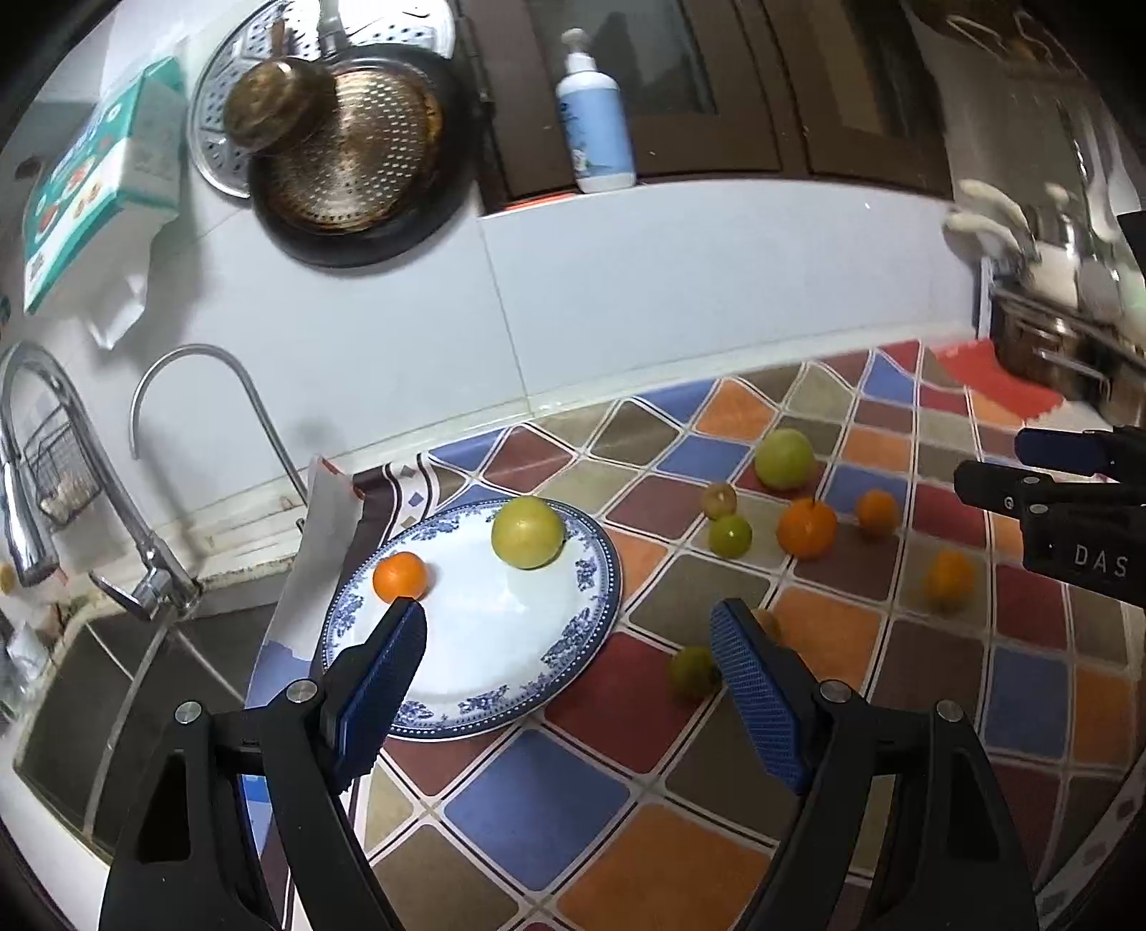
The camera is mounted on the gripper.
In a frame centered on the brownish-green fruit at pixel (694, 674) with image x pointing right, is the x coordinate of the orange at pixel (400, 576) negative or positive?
Negative
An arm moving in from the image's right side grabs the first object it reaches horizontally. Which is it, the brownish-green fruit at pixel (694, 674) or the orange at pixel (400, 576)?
The brownish-green fruit
